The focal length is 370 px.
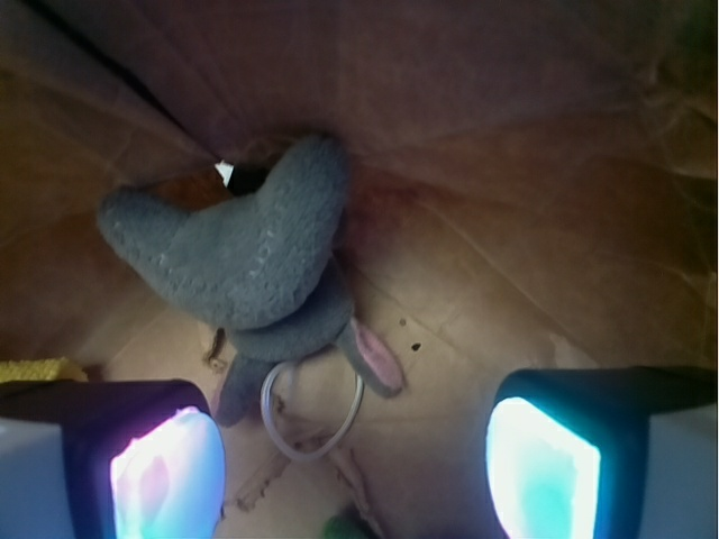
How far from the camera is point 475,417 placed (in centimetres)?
11.5

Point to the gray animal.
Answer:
(252, 253)

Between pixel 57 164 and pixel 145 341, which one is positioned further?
pixel 145 341

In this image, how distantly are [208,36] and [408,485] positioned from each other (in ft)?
0.396

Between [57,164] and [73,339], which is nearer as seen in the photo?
[57,164]

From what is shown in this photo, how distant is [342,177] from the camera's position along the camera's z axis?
86mm

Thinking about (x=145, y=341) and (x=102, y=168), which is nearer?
(x=102, y=168)

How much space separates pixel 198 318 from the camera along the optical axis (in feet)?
0.306

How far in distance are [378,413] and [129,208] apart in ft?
0.300

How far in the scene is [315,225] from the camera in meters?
0.085

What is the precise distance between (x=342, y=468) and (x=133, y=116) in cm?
10.7

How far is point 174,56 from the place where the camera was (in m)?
0.060

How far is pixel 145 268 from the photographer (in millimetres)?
89

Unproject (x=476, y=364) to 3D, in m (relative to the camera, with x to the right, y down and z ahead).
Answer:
(0.044, 0.029, 0.121)

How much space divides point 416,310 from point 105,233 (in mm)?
95

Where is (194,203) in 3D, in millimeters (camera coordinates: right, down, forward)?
(-39, -19, 99)

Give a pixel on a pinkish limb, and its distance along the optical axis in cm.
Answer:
[378, 353], 11.5 cm

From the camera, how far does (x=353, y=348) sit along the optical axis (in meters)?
0.111

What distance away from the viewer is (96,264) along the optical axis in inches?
4.61
